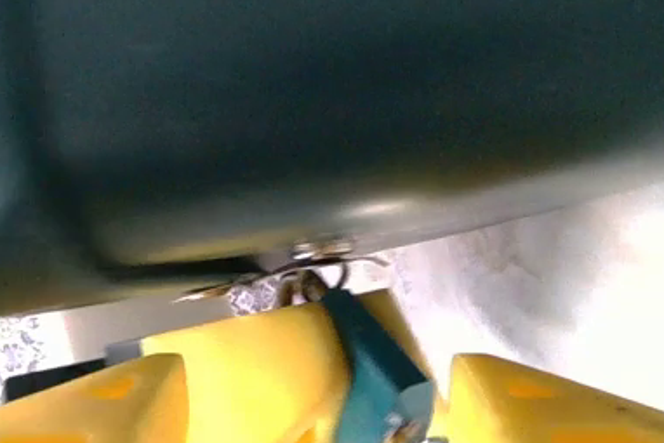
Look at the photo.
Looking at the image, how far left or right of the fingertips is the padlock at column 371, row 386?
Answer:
It comes to 0.3 inches right.
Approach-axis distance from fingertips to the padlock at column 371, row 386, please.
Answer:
0.3 inches ahead.
